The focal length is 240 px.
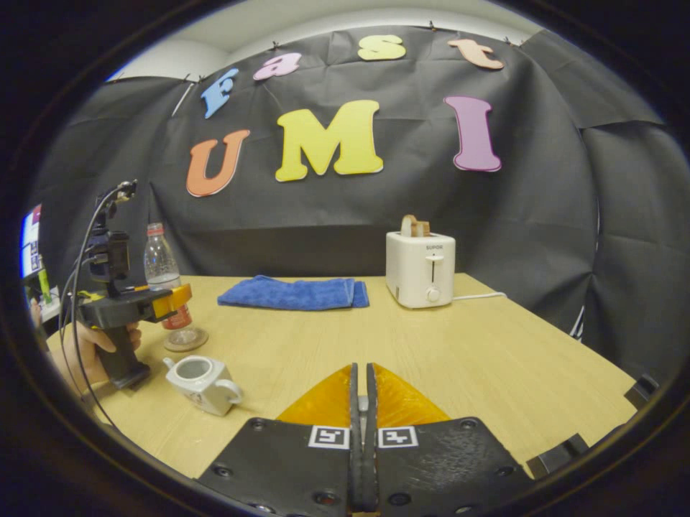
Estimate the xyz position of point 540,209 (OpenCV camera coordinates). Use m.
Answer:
(0.613, -0.200, 0.546)

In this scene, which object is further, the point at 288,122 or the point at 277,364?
the point at 288,122

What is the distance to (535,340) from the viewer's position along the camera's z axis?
10.91 inches

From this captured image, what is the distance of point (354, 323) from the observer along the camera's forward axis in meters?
0.440

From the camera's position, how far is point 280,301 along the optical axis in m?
0.538

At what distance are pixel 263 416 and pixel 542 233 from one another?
860mm

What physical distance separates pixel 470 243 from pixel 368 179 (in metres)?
0.399

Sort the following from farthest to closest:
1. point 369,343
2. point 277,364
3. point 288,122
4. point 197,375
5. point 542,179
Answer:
point 288,122
point 542,179
point 369,343
point 277,364
point 197,375

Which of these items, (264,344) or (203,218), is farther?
(203,218)

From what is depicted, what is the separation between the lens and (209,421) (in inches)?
6.33

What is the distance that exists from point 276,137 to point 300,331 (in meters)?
0.782

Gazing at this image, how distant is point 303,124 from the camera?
0.724 meters

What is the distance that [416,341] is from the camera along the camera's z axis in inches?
13.69

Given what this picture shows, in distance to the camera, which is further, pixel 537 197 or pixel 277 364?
pixel 537 197

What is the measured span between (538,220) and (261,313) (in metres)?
0.854

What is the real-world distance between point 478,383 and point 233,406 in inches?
11.63

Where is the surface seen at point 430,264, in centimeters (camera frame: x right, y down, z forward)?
(17.6, 1.1, 46.2)

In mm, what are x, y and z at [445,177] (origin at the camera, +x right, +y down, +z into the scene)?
(300, -286, 635)

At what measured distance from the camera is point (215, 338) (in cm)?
36.7

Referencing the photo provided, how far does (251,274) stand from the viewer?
0.876m

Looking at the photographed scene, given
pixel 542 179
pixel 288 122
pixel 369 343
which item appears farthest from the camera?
pixel 288 122

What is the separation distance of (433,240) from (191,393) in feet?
1.603

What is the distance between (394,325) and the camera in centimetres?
41.8
